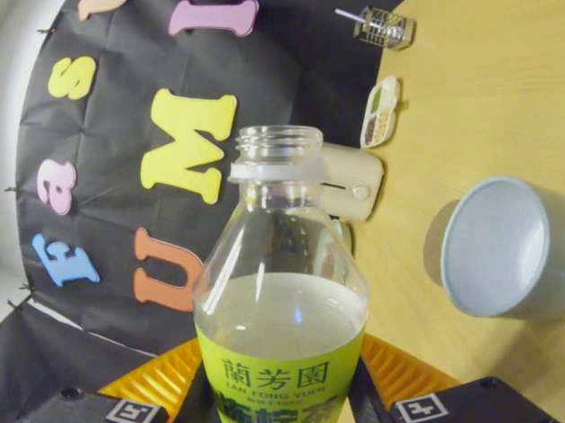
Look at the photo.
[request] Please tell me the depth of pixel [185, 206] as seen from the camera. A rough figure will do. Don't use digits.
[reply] eighty-three centimetres
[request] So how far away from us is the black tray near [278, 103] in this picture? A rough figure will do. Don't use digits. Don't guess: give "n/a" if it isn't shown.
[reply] n/a
